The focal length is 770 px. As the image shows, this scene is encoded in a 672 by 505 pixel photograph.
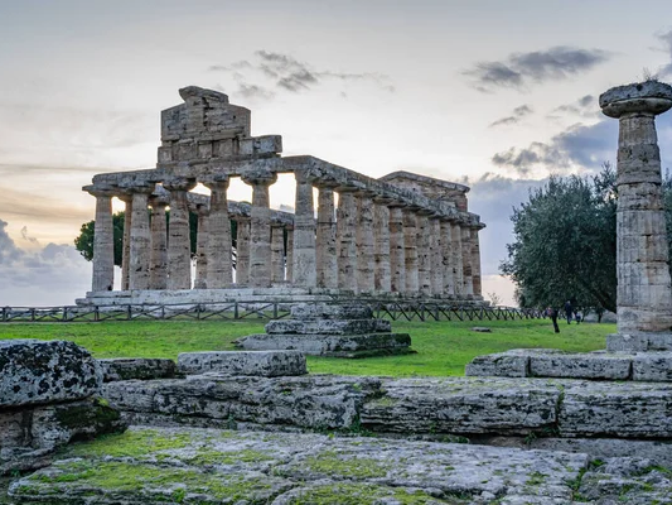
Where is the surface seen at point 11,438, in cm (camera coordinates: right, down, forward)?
(-248, 142, 589)

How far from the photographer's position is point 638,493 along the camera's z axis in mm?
4235

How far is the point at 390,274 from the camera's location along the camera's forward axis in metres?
47.6

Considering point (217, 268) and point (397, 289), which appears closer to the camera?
point (217, 268)

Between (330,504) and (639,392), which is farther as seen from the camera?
(639,392)

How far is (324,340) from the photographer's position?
637 inches

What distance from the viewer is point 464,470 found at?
4687mm

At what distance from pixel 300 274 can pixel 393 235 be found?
1238cm

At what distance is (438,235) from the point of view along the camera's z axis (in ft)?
176

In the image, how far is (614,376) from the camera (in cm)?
911

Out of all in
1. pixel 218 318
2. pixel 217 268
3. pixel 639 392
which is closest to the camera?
pixel 639 392

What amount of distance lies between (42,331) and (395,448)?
828 inches

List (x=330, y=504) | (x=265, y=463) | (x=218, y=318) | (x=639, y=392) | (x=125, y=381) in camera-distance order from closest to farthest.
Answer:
1. (x=330, y=504)
2. (x=265, y=463)
3. (x=639, y=392)
4. (x=125, y=381)
5. (x=218, y=318)

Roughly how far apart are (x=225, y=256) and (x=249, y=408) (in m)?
33.7

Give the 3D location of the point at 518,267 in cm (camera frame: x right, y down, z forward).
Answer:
(803, 64, 3419)

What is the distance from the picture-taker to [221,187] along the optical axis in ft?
133

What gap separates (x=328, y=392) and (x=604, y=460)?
2.65 m

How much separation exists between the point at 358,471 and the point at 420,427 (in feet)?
6.33

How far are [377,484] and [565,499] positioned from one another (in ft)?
3.41

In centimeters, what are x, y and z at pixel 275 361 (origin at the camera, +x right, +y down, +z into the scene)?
(-69, 123, 875)

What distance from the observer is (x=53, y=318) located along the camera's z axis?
31.5m

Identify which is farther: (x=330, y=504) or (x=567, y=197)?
(x=567, y=197)

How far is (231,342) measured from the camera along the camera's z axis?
19470 mm
